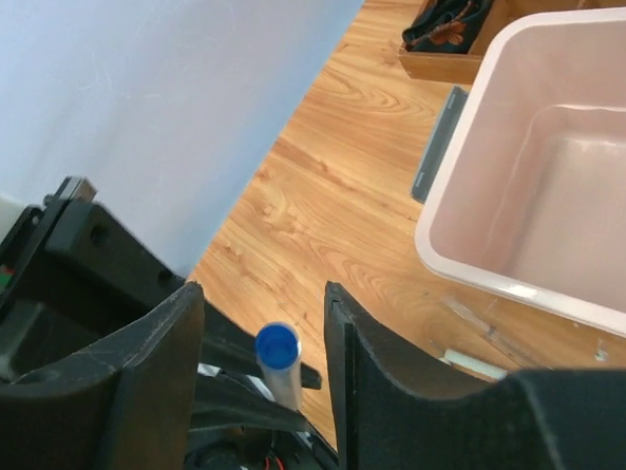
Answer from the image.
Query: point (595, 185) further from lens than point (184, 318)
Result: Yes.
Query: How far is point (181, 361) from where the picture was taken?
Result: Close to 103 mm.
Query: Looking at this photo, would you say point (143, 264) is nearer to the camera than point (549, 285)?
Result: Yes.
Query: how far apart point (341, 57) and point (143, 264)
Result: Roughly 578 mm.
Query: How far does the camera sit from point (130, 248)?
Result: Close to 161 mm.
